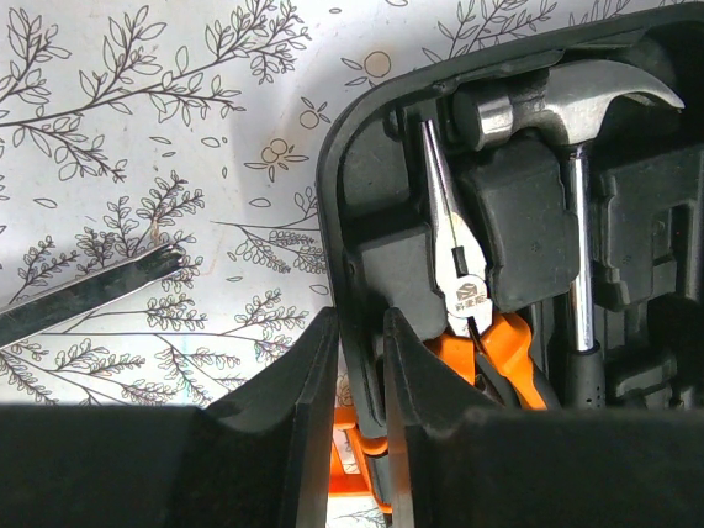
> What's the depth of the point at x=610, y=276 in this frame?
Roughly 0.164 m.
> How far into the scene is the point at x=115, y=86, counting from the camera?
Roughly 0.135 m.
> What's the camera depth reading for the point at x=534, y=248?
Roughly 0.151 m.
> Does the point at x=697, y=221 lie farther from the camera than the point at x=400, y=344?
Yes.
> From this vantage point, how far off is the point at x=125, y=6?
Roughly 0.129 m.
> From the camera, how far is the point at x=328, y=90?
Roughly 0.148 m.
